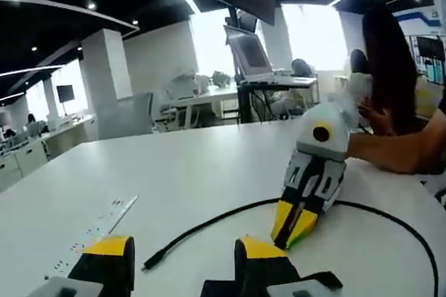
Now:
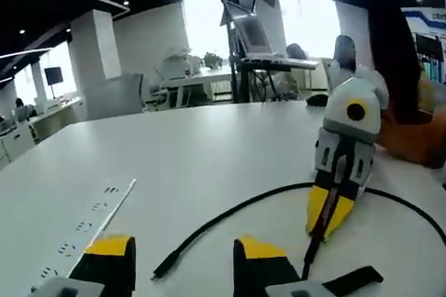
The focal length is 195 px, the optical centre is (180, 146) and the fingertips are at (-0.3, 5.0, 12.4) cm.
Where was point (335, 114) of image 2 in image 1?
[303, 136]
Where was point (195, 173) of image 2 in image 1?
[190, 188]
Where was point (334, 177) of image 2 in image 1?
[302, 192]
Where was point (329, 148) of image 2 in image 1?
[300, 167]
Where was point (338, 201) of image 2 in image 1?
[300, 214]
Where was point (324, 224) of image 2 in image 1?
[289, 234]
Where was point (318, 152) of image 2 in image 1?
[289, 171]
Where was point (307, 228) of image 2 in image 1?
[273, 237]
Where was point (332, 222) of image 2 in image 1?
[294, 233]
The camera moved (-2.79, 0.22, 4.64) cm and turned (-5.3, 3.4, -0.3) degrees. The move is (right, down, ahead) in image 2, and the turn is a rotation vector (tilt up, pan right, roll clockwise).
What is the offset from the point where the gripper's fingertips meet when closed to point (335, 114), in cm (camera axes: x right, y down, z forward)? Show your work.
Same point in image 1: (303, 136)
Lens distortion: too large to triangulate
Depth by eye: about 16.5 cm
Right of the camera: about 17.4 cm
Down from the camera: about -3.7 cm
From the fingertips = (right, down, depth) - fingertips = (17.4, -3.7, 16.5) - (-0.3, 5.0, 12.4) = (17.7, -8.7, 4.1) cm
Would closing now pinch that exact spot? no
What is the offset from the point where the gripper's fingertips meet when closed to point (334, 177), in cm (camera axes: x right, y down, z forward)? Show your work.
Same point in image 1: (302, 192)
Lens distortion: too large to triangulate
Depth by eye: about 15.7 cm
Right of the camera: about 16.4 cm
Down from the camera: about 3.3 cm
From the fingertips = (right, down, depth) - fingertips = (16.4, 3.3, 15.7) - (-0.3, 5.0, 12.4) = (16.7, -1.7, 3.3) cm
Would closing now pinch that exact spot? no
